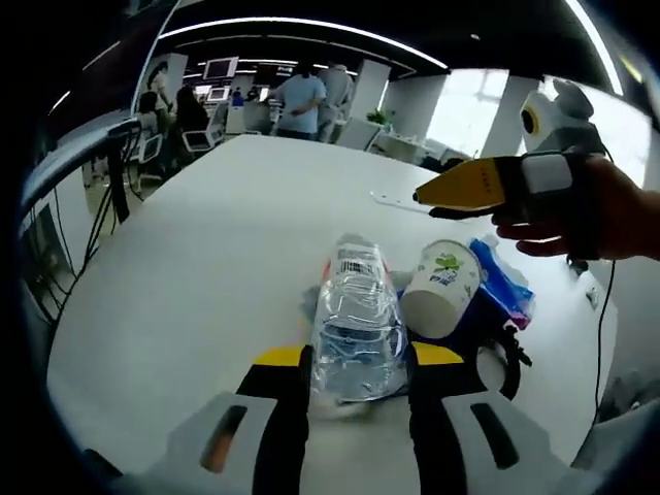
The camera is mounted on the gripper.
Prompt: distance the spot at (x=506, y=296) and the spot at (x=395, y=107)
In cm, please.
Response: 647.5 cm.

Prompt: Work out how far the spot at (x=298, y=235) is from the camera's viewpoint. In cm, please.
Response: 28.2 cm.

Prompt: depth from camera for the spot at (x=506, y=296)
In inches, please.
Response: 9.2 in.

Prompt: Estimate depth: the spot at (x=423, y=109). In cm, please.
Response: 401.2 cm.

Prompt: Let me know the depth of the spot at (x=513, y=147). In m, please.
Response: 2.077 m.

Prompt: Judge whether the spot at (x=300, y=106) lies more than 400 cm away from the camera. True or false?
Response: False.

